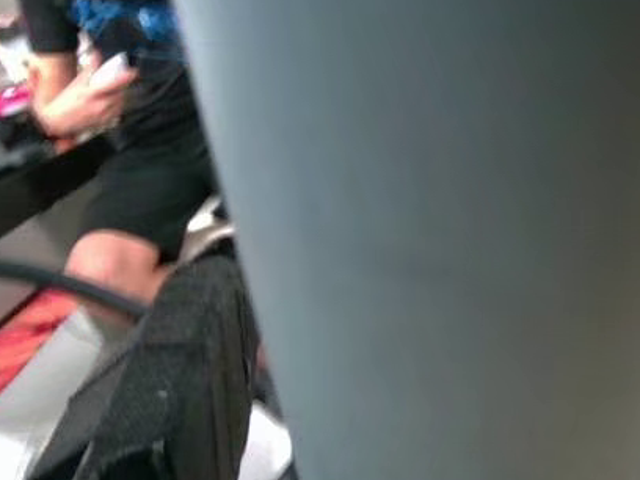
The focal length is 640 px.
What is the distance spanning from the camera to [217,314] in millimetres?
78

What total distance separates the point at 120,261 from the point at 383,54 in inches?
39.76

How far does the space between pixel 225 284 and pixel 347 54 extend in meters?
0.048

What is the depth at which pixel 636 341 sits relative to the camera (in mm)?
47

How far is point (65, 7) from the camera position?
1052mm

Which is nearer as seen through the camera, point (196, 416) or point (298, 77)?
point (298, 77)

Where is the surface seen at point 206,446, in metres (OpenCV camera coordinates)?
(-0.013, 0.023, 0.073)

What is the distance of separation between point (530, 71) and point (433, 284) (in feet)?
0.057

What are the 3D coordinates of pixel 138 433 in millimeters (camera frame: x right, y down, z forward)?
(-18, 19, 65)

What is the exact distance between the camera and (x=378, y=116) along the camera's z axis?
0.139 ft

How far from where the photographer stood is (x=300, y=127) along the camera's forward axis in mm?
46

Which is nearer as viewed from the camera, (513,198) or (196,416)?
(513,198)

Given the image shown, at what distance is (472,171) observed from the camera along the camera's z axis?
42 millimetres

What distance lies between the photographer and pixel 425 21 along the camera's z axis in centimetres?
3.8

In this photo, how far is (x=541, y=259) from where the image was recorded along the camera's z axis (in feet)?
0.146

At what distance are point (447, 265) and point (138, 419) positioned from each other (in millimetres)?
38

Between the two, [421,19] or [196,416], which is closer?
[421,19]

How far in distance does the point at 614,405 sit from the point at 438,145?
0.086 feet

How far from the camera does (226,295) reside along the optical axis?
0.082 metres

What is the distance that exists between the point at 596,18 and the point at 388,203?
18 mm

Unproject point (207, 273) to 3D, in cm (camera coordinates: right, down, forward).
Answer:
(-1.5, 0.4, 8.6)
